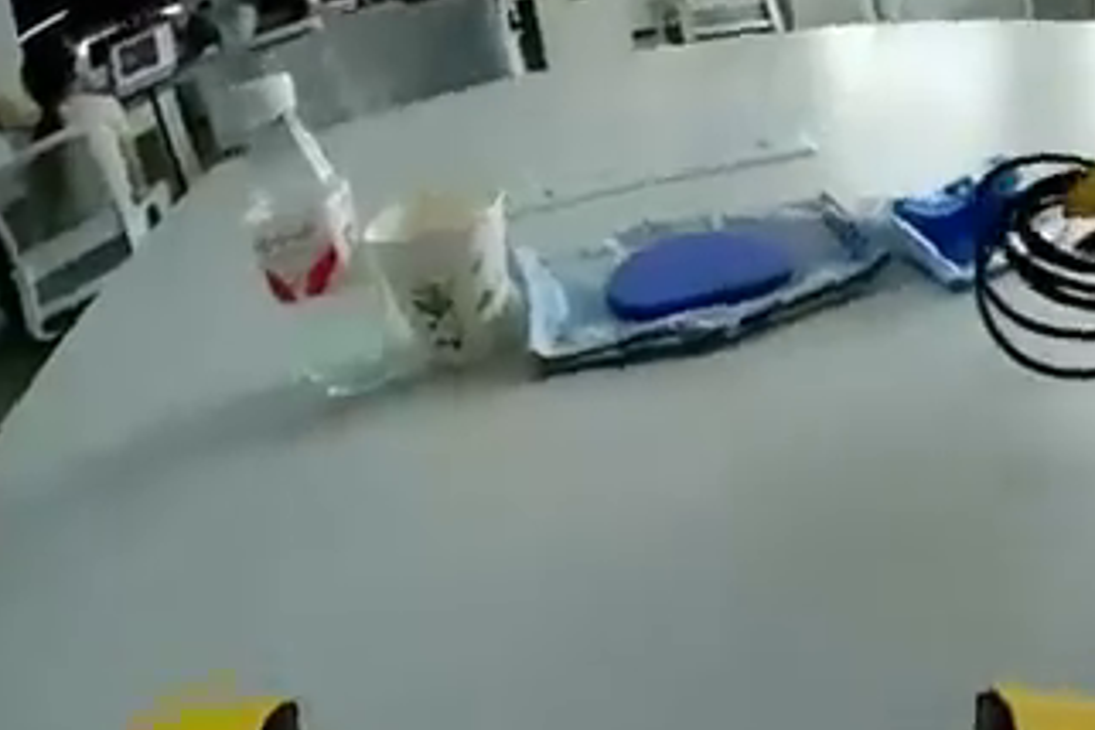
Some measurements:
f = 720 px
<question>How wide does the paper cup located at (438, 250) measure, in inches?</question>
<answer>2.6</answer>
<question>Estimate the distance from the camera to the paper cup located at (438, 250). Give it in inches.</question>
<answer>13.3</answer>
